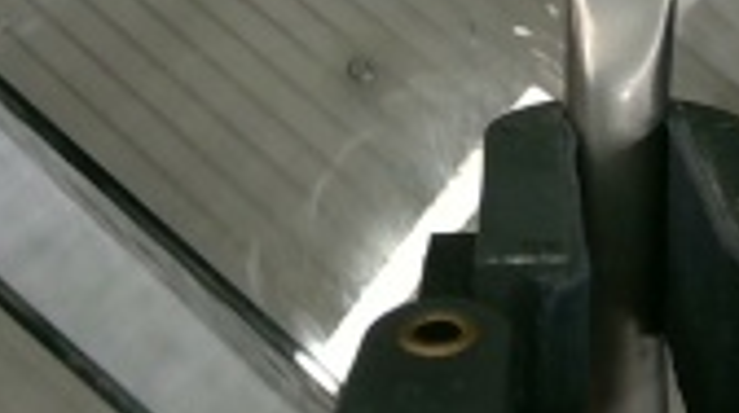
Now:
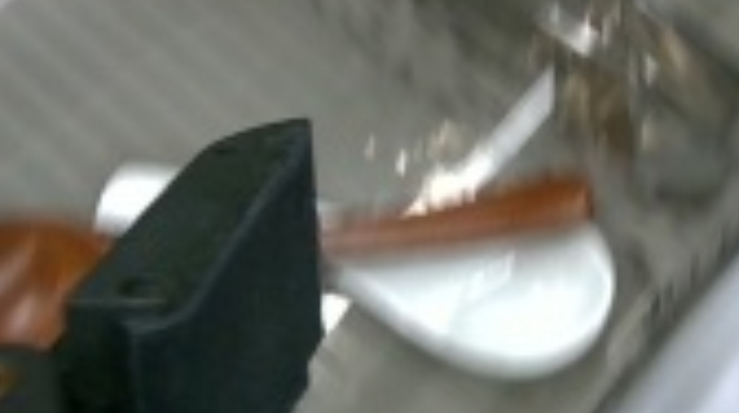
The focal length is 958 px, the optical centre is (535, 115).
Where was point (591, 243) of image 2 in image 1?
out of view
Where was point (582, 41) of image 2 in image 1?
out of view
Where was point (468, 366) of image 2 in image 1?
out of view
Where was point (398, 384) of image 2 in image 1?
out of view
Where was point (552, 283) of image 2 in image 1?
out of view
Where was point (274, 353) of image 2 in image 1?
on the gripper
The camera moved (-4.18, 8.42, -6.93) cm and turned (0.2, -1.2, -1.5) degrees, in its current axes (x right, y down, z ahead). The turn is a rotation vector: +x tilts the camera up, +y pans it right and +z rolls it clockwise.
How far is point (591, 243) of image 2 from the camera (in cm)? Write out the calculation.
Same point in image 1: out of view, so can't triangulate
Estimated depth ≈ 24.3 cm
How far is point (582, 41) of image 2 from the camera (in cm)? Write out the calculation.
Same point in image 1: out of view, so can't triangulate
Estimated depth ≈ 21.9 cm
